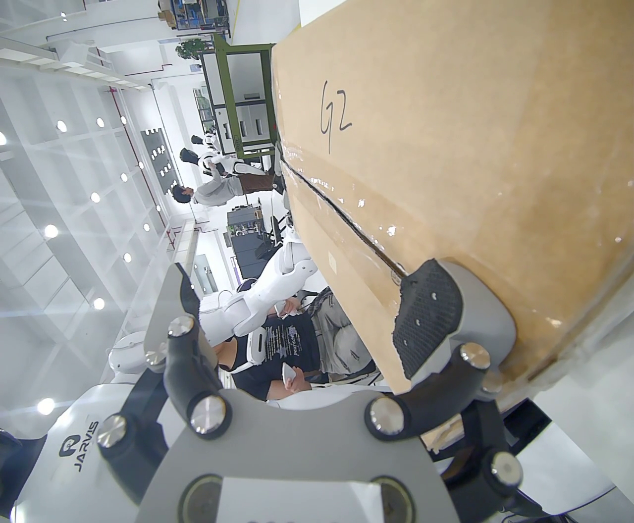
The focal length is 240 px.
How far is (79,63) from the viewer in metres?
4.10

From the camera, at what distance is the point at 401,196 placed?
111 millimetres

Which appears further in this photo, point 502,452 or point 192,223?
point 192,223

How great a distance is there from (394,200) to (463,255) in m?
0.04

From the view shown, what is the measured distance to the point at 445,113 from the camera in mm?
80

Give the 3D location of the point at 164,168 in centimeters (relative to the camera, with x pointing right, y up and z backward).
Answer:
(-382.4, 227.8, -614.4)

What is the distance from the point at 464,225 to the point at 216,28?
22.361ft

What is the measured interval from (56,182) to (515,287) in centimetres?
621.7

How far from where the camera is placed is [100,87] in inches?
208.08

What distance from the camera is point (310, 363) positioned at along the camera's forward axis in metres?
1.10

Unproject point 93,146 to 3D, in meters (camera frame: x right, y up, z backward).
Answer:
(-4.698, 2.354, -4.886)

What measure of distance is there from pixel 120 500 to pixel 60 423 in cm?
16.6

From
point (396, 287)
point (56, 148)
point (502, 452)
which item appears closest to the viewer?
point (502, 452)

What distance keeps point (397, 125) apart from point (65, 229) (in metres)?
5.91

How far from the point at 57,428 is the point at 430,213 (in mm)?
592

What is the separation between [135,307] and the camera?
195.49 inches

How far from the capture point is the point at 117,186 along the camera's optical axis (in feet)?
17.42

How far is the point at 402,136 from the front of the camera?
99mm

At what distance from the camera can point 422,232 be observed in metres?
0.10

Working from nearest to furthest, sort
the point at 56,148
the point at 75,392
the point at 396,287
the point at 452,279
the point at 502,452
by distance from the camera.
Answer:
1. the point at 502,452
2. the point at 452,279
3. the point at 396,287
4. the point at 75,392
5. the point at 56,148

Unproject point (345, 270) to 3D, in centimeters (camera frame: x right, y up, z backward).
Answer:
(3.5, -1.5, -22.5)

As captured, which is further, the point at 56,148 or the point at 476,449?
the point at 56,148

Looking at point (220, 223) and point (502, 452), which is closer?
point (502, 452)
